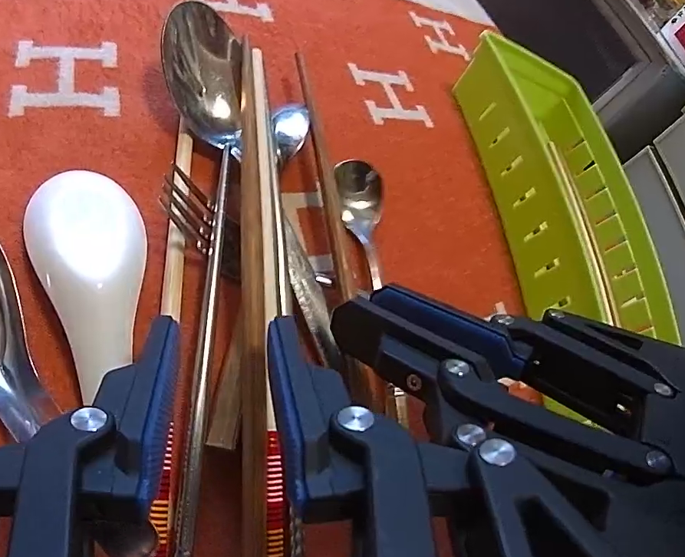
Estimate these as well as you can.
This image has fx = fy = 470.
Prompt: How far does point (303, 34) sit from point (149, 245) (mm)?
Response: approx. 162 millimeters

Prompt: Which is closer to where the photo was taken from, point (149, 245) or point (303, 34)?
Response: point (149, 245)

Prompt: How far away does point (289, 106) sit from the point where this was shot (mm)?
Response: approx. 199 millimeters

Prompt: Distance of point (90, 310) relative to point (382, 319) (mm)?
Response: approx. 86 millimeters

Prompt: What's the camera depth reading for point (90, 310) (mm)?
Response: approx. 121 millimeters

